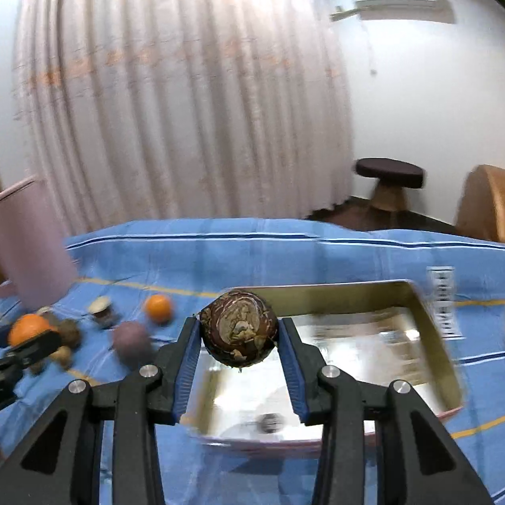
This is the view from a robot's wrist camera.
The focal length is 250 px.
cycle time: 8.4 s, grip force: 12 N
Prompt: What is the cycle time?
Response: The cycle time is 8.4 s.

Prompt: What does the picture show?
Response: A black gripper holds a dark brown round object above a shiny tray on a blue cloth, with fruit-like items to the left and a curtain and stool behind.

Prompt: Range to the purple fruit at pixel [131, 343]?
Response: 20.1 centimeters

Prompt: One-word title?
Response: Grasping

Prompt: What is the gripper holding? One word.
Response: Ball

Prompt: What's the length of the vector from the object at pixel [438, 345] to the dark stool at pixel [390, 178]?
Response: 175.7 centimeters

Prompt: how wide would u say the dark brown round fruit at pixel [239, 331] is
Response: 3.6 centimeters

